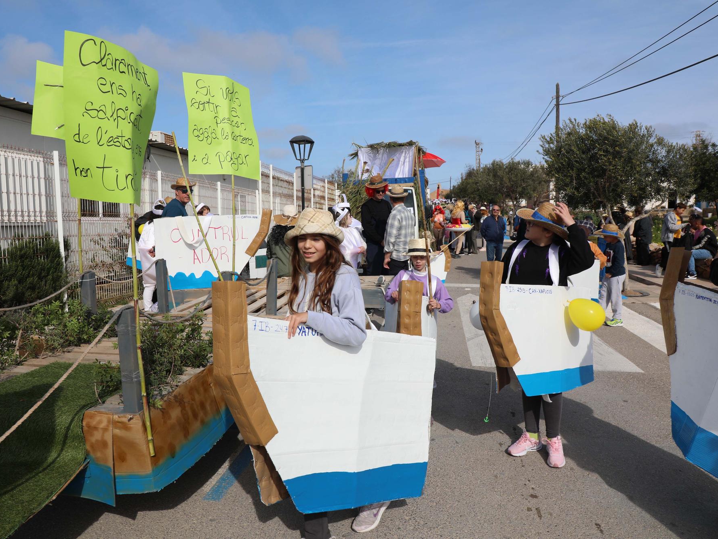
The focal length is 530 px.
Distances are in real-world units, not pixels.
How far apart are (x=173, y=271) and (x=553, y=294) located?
4685 mm

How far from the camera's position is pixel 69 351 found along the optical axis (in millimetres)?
3975

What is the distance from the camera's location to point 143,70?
3.17 meters

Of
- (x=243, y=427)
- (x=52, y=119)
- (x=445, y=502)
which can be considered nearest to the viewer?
(x=243, y=427)

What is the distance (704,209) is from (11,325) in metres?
33.6

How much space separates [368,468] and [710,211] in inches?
1494

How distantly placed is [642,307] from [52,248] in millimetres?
10350

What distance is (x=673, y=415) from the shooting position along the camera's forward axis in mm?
3029

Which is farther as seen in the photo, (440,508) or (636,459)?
(636,459)

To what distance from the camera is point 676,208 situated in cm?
1342

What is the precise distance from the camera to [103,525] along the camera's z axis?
9.81 feet

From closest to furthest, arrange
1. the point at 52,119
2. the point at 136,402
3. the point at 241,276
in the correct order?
the point at 136,402 < the point at 52,119 < the point at 241,276

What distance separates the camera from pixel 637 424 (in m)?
4.51

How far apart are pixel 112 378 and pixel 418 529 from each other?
6.53 ft

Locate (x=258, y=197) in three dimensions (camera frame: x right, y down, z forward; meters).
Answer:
(-2.74, -1.94, 14.47)

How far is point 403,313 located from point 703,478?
2.42 meters

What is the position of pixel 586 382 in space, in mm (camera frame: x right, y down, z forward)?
(1602, 793, 3760)

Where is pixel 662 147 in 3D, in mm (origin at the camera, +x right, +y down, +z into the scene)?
(11176, -4487, 19691)

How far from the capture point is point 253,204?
51.1 ft

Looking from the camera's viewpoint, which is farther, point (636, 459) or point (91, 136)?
point (636, 459)

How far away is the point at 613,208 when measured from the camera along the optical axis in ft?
67.6

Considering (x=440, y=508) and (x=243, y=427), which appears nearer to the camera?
(x=243, y=427)

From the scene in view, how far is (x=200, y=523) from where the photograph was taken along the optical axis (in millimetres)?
3034
